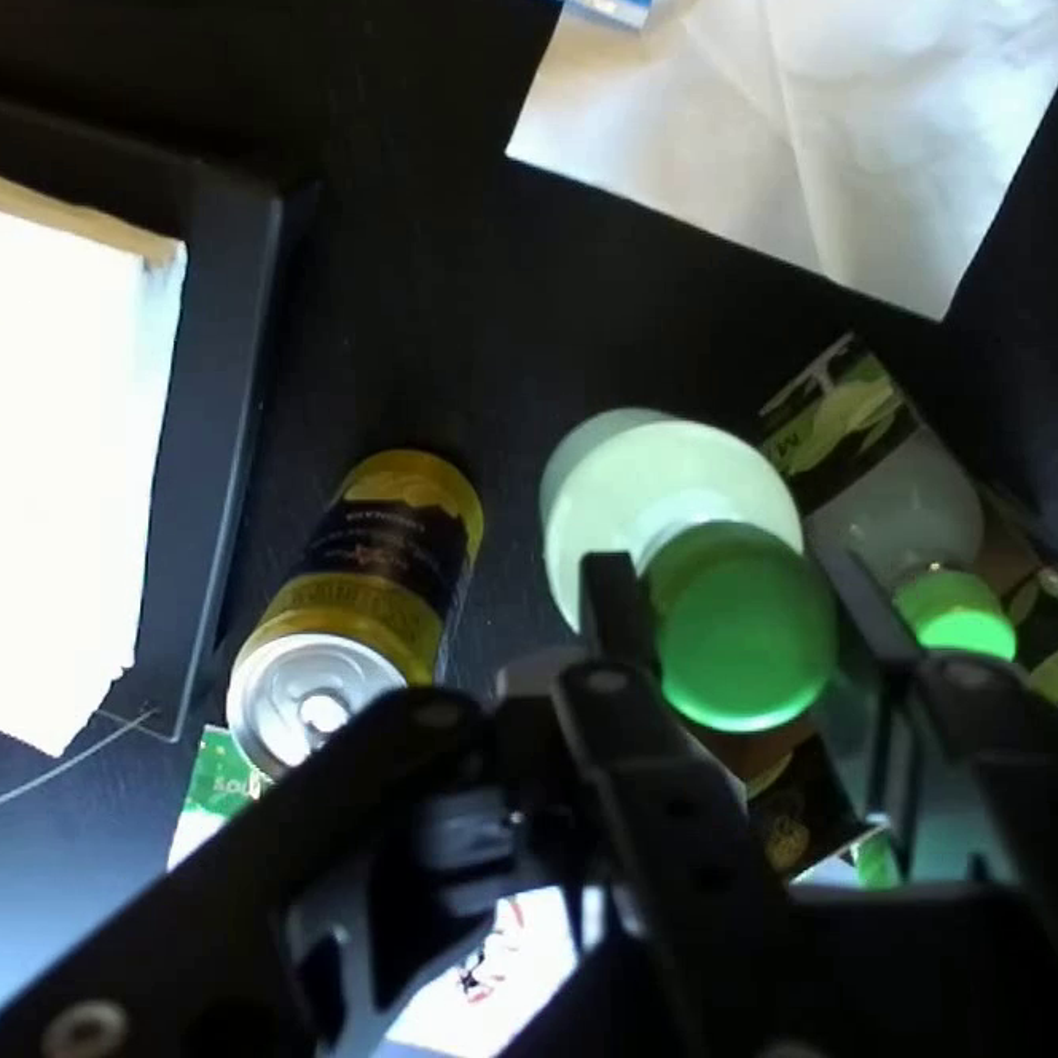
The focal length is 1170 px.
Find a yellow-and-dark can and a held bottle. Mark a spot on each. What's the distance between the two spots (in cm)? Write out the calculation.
Yellow-and-dark can: pixel (357, 596), depth ~ 32.7 cm
Held bottle: pixel (662, 475), depth ~ 20.4 cm
Offset across the image ~ 7.7 cm
Depth offset = 32.7 - 20.4 = 12.3 cm
Straight-line distance = sqrt(offset across the image**2 + depth offset**2) = sqrt(7.7**2 + 12.3**2) = 14.5 cm
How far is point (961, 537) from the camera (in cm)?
32.8
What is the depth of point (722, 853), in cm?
9.1
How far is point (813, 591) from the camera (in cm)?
15.0
